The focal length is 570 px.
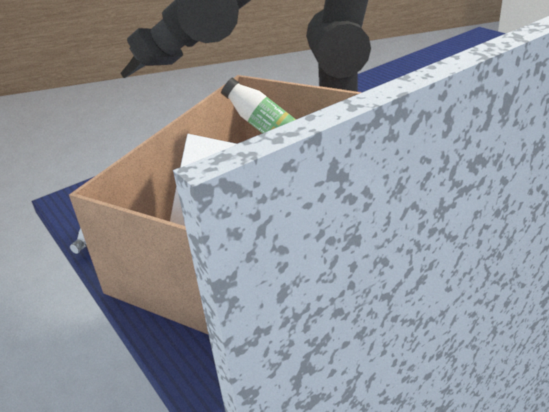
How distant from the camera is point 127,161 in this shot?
31.08 inches

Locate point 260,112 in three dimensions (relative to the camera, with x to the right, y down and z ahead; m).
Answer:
(-0.021, -0.136, 0.831)

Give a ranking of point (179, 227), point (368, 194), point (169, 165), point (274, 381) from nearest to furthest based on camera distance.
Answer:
point (368, 194)
point (274, 381)
point (179, 227)
point (169, 165)

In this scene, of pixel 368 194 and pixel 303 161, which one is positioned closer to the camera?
pixel 303 161

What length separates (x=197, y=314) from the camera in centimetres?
71.9

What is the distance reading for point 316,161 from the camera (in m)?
0.31

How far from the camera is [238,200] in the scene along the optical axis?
0.29 meters

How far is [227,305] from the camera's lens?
1.042 ft

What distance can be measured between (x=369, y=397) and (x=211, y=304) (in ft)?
0.70

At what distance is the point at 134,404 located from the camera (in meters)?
1.57

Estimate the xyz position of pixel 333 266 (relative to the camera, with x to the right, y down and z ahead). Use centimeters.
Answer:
(3.7, 3.8, 36.1)

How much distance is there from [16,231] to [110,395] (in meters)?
1.01

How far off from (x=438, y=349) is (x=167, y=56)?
727mm

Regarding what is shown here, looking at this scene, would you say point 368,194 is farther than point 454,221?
No

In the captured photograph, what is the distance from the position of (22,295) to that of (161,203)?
53.03 inches

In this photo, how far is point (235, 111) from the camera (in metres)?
1.00

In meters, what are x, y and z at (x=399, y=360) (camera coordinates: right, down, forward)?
(0.103, 0.127, 0.471)

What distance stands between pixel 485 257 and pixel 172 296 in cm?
39.9

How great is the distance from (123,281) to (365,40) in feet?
1.99

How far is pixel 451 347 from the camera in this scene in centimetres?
52.2

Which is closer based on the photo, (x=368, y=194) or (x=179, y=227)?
(x=368, y=194)

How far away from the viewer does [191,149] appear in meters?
0.78

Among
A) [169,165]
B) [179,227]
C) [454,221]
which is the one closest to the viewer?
[454,221]
